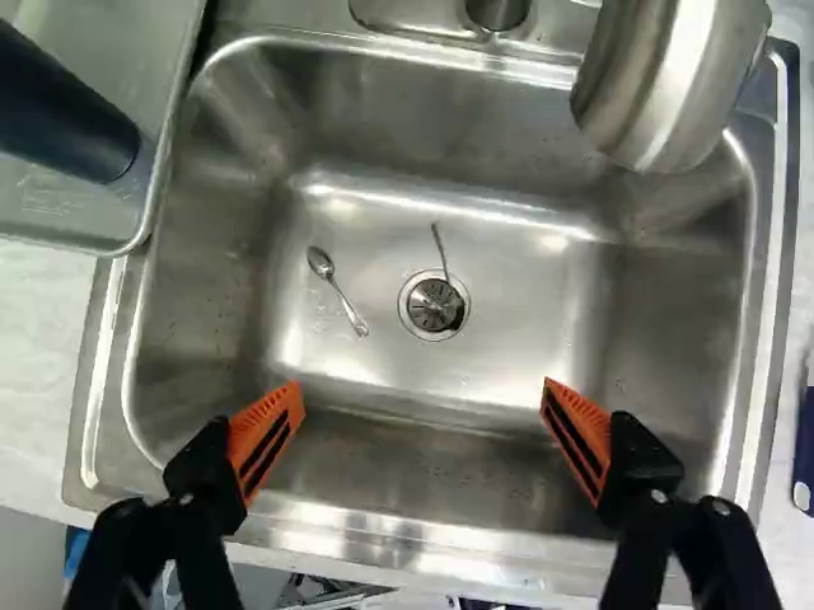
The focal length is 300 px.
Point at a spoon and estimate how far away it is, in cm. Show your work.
Pixel: (321, 263)
Opposite edges: (309, 247), (368, 334)
Size in the image = √((368 - 309)² + (334 - 247)²) = 105 px
Actual size ≈ 16.3 cm
Distance = focal length · actual size / size in the image = 300 · 16.3 / 105 = 46.6 cm
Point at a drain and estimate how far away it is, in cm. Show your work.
Pixel: (434, 304)
Opposite edges: (413, 334), (452, 276)
Size in the image = √((452 - 413)² + (334 - 276)²) = 70 px
Actual size ≈ 11.1 cm
Distance = focal length · actual size / size in the image = 300 · 11.1 / 70 = 47.6 cm
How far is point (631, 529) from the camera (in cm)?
9.4
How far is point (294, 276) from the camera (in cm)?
46.5
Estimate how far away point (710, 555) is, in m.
0.093
